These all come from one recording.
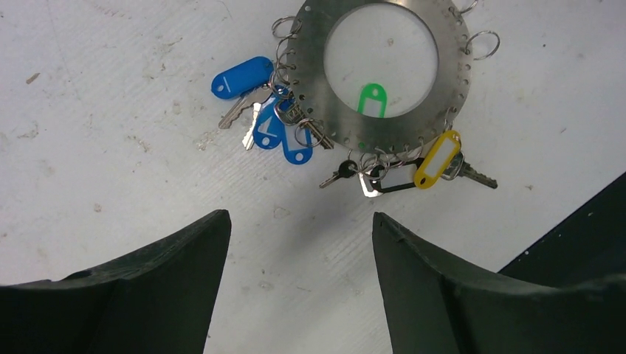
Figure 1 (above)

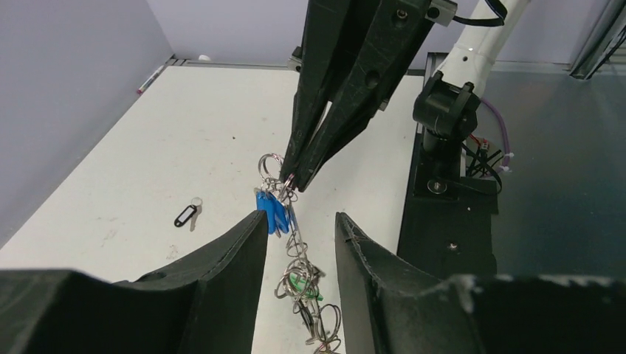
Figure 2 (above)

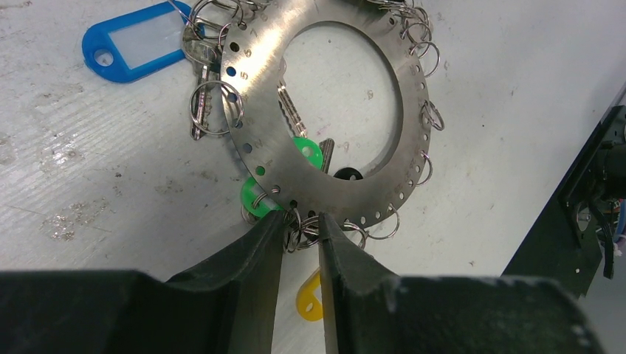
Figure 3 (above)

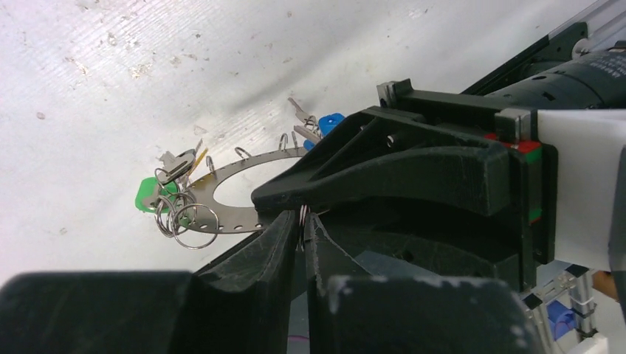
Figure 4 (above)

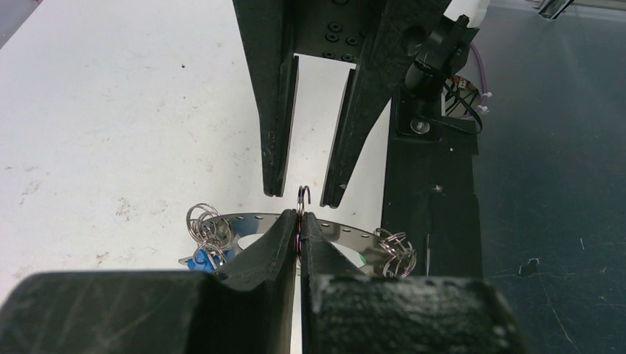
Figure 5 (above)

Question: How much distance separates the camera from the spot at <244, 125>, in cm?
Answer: 50.2 centimetres

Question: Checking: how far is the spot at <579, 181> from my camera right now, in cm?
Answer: 47.0 centimetres

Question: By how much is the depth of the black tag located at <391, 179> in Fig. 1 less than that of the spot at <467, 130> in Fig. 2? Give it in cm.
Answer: 22.1 centimetres

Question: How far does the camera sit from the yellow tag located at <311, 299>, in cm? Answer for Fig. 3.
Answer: 17.1 centimetres

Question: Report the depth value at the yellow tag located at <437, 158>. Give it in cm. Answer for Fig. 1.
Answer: 23.5 centimetres

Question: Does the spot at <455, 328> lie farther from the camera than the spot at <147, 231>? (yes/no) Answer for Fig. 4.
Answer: no

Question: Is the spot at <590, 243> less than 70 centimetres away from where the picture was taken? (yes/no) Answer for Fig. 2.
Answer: yes

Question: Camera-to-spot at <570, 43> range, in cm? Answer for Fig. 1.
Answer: 24.1 centimetres

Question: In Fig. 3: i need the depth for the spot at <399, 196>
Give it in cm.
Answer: 19.2 centimetres

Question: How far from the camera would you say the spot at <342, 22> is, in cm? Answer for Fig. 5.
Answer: 12.7 centimetres

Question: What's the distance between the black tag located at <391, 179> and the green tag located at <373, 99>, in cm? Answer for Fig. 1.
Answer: 6.2 centimetres

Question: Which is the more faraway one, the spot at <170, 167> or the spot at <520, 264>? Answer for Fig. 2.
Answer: the spot at <170, 167>

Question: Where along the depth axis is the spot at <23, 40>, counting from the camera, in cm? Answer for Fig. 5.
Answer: 58.1 centimetres

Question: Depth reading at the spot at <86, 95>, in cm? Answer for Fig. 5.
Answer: 52.6 centimetres

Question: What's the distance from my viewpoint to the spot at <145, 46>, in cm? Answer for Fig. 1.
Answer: 24.0 centimetres

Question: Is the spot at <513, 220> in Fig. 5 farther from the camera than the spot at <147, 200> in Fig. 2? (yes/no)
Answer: no

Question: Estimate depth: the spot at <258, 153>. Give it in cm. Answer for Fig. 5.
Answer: 48.1 centimetres

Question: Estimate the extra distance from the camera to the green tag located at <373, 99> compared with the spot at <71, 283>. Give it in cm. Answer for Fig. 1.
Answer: 17.8 centimetres

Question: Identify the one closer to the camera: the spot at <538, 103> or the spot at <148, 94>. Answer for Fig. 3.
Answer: the spot at <148, 94>

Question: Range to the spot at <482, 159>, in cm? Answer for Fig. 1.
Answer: 24.6 centimetres

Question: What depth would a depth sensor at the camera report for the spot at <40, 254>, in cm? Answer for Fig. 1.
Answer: 24.8 centimetres

